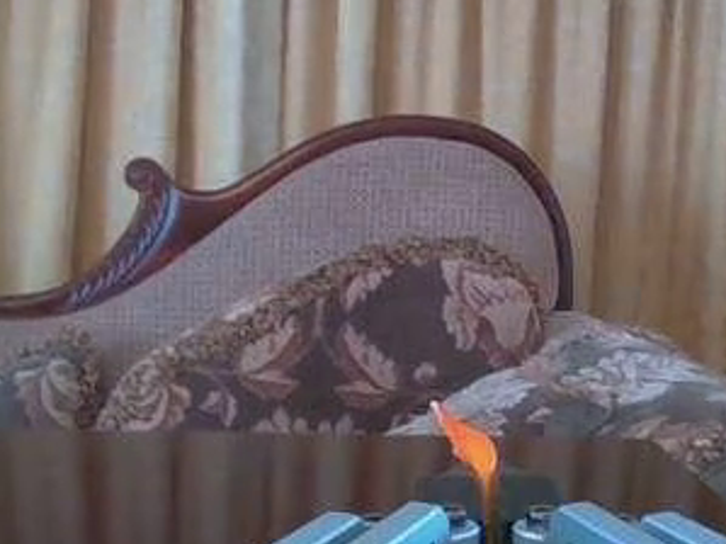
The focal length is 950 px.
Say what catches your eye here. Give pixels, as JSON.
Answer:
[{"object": "tiny orange scrap", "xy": [469, 448]}]

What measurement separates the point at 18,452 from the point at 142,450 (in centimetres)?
6.8

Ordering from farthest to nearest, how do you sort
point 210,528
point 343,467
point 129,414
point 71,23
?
point 71,23
point 129,414
point 343,467
point 210,528

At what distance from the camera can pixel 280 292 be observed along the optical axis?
156.6cm

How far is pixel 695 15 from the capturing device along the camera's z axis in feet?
7.807

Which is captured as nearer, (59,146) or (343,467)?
(343,467)

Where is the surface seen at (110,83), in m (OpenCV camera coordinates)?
(-0.584, -0.440, 2.266)

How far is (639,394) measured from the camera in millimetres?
1206

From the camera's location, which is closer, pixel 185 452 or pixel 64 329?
pixel 185 452

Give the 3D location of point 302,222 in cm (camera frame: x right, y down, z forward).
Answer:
(-10.6, -9.0, 174.0)

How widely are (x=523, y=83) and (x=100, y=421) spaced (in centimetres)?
133.9

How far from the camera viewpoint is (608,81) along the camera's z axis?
7.703 ft

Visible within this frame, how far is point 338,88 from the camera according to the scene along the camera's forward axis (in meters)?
2.307

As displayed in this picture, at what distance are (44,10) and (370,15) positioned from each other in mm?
747

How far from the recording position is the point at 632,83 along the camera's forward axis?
2.362 metres

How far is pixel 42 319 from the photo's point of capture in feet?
5.673

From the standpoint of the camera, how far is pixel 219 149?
224.8 cm

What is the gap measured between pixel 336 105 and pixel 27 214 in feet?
2.514
